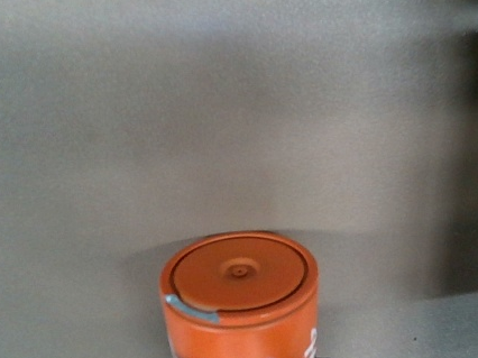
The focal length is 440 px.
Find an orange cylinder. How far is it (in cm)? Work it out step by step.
Location: (240, 291)
Opposite edges: (173, 357), (314, 357)
Apparent span = 314 - 173 = 141 px
Physical span ≈ 4.1 cm
Distance = focal length · physical span / apparent span = 440 · 4.1 / 141 = 12.8 cm
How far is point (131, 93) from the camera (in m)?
0.121
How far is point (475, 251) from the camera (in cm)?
15.9
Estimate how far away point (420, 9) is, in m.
0.120
